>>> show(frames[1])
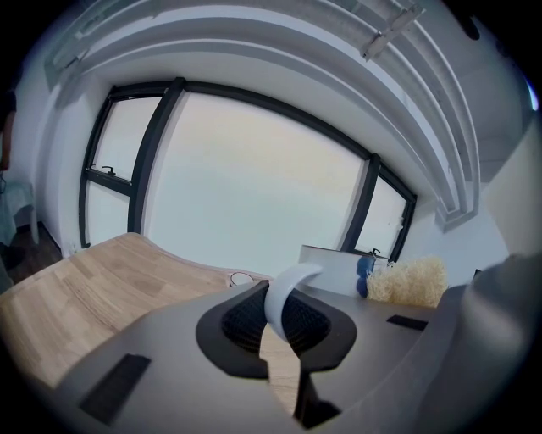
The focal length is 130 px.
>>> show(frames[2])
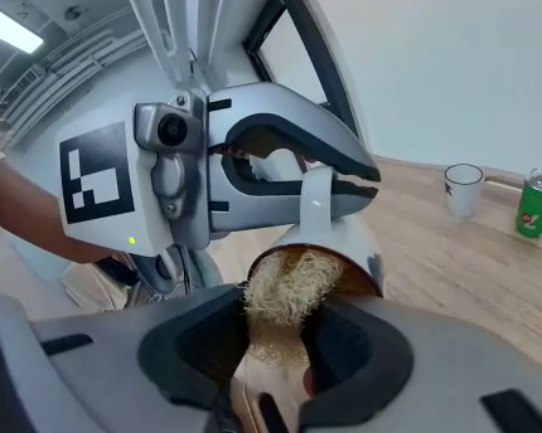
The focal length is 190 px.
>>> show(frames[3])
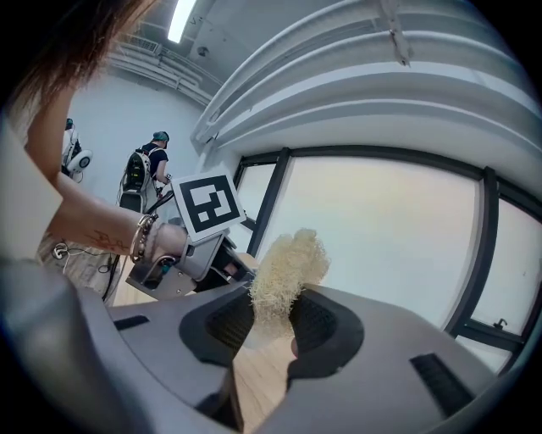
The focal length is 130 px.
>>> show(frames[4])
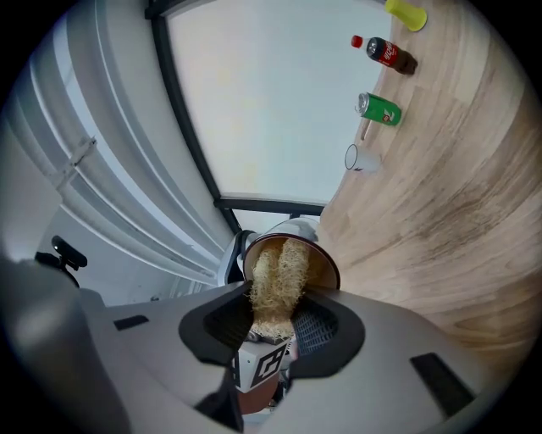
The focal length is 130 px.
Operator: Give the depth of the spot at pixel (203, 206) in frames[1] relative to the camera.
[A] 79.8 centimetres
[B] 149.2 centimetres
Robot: [A] 79.8 centimetres
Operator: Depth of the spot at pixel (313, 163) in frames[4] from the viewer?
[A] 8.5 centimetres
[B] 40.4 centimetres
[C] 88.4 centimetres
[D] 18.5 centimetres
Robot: [C] 88.4 centimetres
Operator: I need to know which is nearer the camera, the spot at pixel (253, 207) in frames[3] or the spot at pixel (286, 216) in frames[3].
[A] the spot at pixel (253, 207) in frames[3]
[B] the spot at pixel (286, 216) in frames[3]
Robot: [B] the spot at pixel (286, 216) in frames[3]
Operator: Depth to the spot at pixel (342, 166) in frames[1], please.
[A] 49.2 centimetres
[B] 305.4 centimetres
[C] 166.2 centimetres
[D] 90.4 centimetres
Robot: [D] 90.4 centimetres
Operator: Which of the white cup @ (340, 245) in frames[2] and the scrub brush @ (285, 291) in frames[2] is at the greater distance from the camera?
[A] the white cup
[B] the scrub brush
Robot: [A] the white cup
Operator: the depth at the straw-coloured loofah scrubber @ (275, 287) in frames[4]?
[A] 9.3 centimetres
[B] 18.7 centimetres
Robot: [A] 9.3 centimetres
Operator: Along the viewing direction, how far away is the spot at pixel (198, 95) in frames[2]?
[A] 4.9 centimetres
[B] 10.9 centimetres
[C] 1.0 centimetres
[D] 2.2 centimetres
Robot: [B] 10.9 centimetres
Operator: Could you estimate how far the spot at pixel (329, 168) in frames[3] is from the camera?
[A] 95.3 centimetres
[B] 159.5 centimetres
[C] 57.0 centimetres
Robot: [A] 95.3 centimetres
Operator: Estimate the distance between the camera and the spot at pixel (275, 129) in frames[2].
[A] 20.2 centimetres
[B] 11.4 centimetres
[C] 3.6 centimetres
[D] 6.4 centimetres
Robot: [B] 11.4 centimetres
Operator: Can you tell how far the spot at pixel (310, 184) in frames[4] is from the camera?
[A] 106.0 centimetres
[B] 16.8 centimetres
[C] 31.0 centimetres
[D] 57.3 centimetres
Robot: [A] 106.0 centimetres
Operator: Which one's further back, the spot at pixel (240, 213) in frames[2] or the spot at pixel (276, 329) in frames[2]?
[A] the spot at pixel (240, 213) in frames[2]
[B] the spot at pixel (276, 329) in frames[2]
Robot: [A] the spot at pixel (240, 213) in frames[2]
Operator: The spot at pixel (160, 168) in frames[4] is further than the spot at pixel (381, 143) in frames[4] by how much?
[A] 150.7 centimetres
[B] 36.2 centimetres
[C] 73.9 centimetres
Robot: [B] 36.2 centimetres
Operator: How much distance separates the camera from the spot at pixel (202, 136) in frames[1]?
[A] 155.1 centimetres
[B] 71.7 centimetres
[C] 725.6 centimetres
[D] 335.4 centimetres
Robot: [B] 71.7 centimetres
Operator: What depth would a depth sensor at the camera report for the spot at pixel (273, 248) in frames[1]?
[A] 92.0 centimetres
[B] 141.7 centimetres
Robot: [A] 92.0 centimetres
